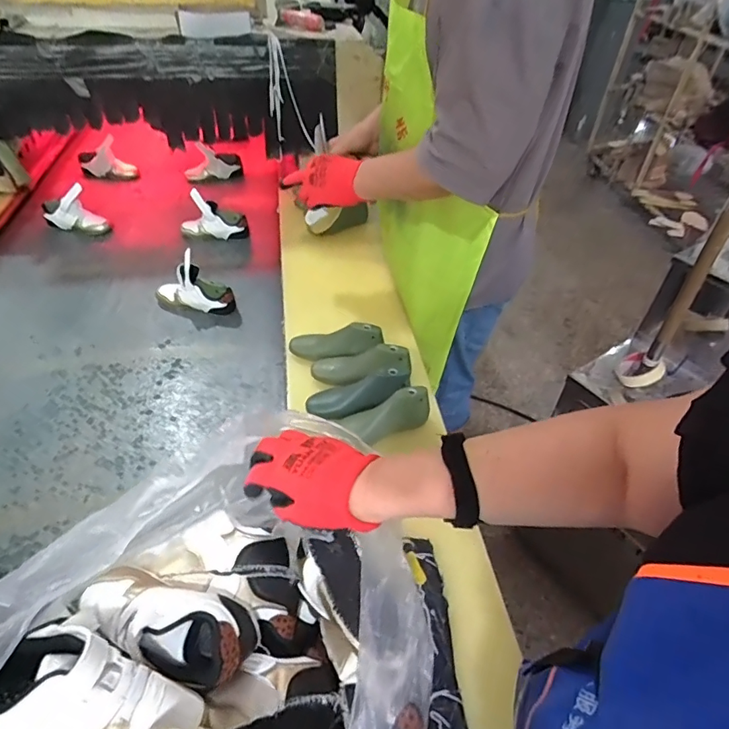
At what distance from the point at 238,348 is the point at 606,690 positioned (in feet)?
2.984

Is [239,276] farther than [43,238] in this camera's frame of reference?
No

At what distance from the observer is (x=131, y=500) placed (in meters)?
0.416

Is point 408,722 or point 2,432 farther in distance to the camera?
point 2,432

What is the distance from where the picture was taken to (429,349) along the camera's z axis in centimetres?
106.6

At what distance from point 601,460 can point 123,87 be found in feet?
5.215

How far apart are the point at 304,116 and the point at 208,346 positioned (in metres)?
0.863

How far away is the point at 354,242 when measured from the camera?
1313 mm

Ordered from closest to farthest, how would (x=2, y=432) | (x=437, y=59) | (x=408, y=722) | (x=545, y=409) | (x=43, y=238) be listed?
(x=408, y=722)
(x=437, y=59)
(x=2, y=432)
(x=43, y=238)
(x=545, y=409)

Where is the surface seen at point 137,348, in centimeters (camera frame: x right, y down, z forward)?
(-48.7, -3.5, 103.5)

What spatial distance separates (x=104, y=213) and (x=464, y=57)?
3.878ft

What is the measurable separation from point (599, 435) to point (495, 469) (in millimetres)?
84

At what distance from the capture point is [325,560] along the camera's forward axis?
50.9 cm

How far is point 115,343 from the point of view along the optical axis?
1.047 metres

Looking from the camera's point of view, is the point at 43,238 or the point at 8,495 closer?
the point at 8,495

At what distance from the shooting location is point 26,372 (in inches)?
38.75

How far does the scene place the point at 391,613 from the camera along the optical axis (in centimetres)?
41.1

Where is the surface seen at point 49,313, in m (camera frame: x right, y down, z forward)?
(-0.732, -0.119, 1.124)

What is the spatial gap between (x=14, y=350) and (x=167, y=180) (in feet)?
2.822

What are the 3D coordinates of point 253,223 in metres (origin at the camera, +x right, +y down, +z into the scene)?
(-0.420, -0.533, 1.832)

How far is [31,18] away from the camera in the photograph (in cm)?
140.2

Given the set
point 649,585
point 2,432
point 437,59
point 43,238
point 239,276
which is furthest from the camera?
point 43,238

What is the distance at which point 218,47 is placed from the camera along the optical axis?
4.361 ft
